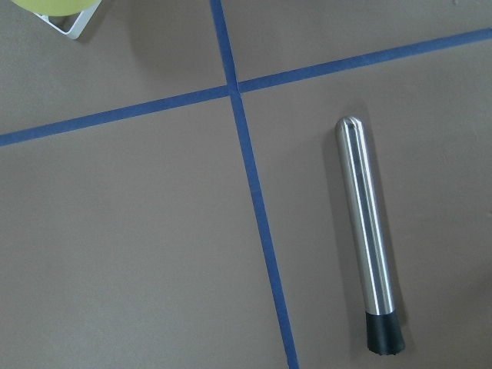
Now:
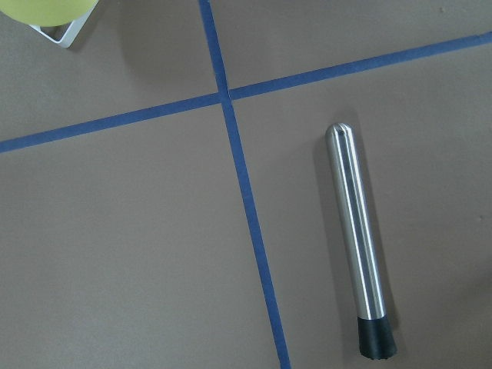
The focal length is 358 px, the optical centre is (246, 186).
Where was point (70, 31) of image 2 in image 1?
[78, 22]
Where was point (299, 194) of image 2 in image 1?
[307, 188]
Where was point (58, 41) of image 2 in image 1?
[66, 32]
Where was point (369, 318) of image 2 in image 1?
[377, 313]
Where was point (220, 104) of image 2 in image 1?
[228, 97]
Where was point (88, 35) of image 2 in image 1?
[96, 26]
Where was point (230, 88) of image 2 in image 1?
[239, 80]
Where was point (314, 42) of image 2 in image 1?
[324, 34]
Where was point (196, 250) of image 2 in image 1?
[203, 243]
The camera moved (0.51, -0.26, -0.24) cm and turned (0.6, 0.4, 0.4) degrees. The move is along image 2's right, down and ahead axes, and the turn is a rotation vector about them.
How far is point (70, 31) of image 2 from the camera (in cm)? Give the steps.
Match in image 1: (78, 22)
Lens distortion: small
Corrected for the turn = (78, 22) rotated by (-0.6, -0.4, -0.4) degrees = (75, 27)
Shift in x = 75 - 70 = 5 px, too small to triangulate
Estimated depth ≈ 30.8 cm
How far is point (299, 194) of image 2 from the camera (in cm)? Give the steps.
Match in image 1: (307, 188)
Lens distortion: small
Corrected for the turn = (307, 188) rotated by (-0.6, -0.4, -0.4) degrees = (304, 191)
Shift in x = 304 - 299 = 5 px, too small to triangulate
Estimated depth ≈ 32.7 cm
